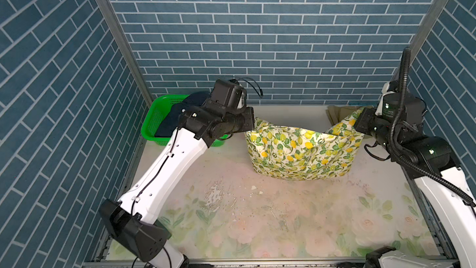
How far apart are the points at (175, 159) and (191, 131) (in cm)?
6.2
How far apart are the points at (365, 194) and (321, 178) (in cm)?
20.1
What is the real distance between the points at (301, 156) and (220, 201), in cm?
40.2
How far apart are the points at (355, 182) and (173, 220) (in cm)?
71.3
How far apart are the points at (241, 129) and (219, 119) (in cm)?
15.5
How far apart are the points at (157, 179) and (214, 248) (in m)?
0.484
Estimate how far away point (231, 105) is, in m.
0.562
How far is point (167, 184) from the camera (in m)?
0.452
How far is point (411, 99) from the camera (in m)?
0.470
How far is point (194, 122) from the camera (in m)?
0.498
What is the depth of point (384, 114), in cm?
50.2
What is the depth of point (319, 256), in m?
0.796
